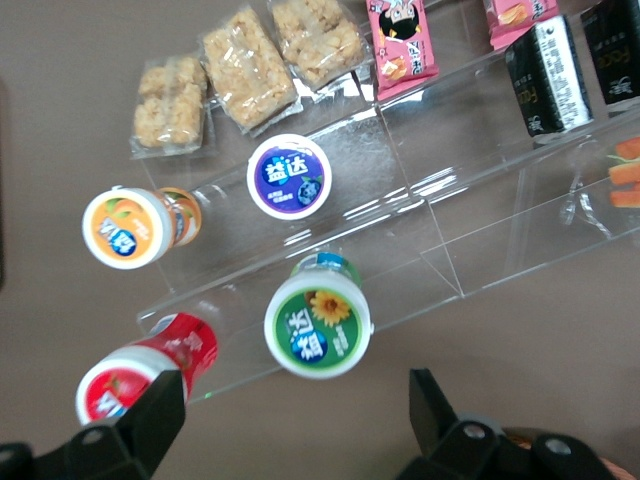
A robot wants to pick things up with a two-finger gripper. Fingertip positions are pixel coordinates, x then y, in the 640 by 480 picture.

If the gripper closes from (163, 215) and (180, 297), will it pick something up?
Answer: No

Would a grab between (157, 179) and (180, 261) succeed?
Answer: Yes

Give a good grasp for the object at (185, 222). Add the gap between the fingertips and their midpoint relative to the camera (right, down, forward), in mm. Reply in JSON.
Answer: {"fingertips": [[132, 175], [156, 274]], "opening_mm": 75, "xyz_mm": [-134, -11, 286]}

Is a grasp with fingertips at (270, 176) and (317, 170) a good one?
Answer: No

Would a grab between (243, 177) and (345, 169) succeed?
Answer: Yes

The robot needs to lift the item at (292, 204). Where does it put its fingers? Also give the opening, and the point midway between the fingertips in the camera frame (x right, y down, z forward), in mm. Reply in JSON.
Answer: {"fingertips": [[237, 174], [352, 179]], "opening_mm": 83, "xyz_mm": [-22, -46, 277]}

